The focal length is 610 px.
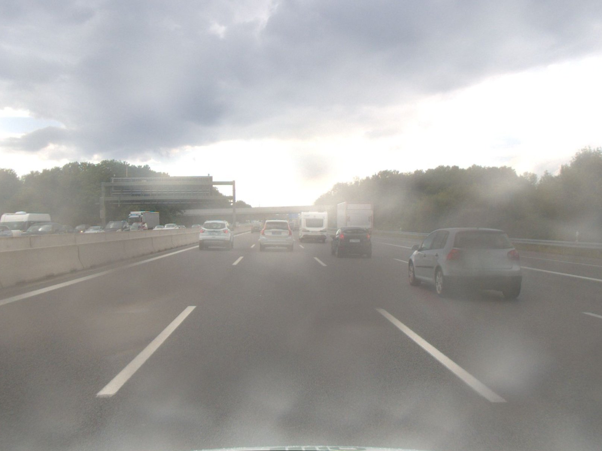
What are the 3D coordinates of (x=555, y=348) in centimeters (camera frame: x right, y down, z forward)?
(319, 148, 771)

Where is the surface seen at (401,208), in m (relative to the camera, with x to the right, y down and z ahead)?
(8.91, -1.45, 54.17)

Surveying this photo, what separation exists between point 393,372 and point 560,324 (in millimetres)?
4446

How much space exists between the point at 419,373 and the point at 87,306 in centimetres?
694

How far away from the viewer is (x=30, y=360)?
21.8 ft

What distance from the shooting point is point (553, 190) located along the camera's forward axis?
53.1m

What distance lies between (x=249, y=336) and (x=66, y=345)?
2338 millimetres

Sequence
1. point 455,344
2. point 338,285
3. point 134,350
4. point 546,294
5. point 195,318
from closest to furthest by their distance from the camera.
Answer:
point 134,350 → point 455,344 → point 195,318 → point 546,294 → point 338,285

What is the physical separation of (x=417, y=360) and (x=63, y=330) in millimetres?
5072

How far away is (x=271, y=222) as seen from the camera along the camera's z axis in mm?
33284

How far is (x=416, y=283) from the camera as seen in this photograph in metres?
16.1

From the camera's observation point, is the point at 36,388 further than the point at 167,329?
No

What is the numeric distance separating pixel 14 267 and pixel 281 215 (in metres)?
19.4

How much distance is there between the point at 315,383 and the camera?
233 inches

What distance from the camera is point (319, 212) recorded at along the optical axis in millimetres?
51446

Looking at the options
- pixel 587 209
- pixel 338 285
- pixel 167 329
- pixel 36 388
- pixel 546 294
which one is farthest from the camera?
pixel 587 209

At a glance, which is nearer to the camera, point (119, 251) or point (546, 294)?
point (546, 294)

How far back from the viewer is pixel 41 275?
1611 centimetres

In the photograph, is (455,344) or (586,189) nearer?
(455,344)

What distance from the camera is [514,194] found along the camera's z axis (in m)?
70.6

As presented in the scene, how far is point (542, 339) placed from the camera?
329 inches

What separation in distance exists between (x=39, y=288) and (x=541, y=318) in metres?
10.8

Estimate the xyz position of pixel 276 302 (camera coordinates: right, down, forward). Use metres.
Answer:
(-0.49, 1.45, 12.04)
